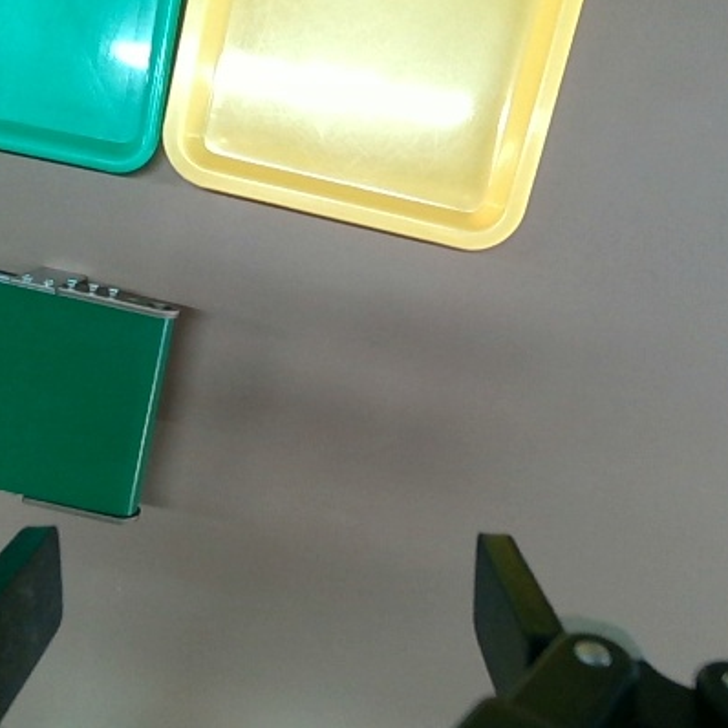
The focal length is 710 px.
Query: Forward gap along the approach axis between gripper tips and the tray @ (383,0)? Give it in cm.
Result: about 37.5 cm
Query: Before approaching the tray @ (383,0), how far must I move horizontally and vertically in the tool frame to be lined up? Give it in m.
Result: right by 0.059 m and up by 0.229 m
